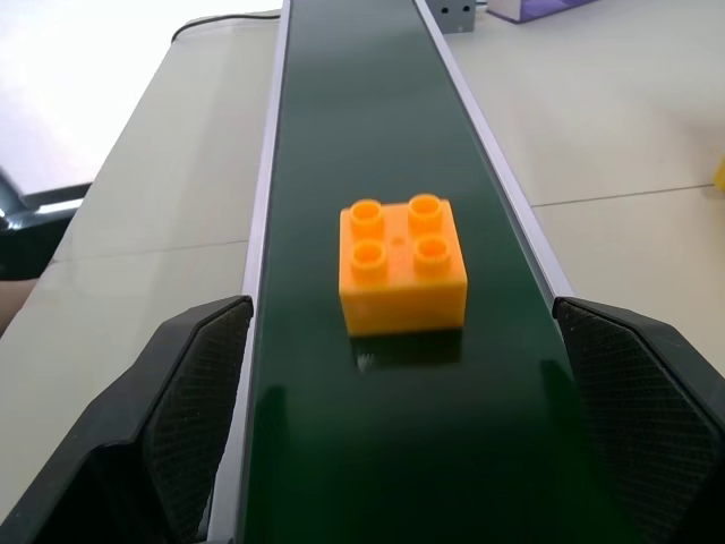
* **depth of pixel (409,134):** 17.9 cm
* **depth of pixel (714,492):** 5.7 cm
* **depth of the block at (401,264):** 10.4 cm
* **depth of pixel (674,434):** 6.3 cm
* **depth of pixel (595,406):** 8.4 cm
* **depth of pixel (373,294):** 10.1 cm
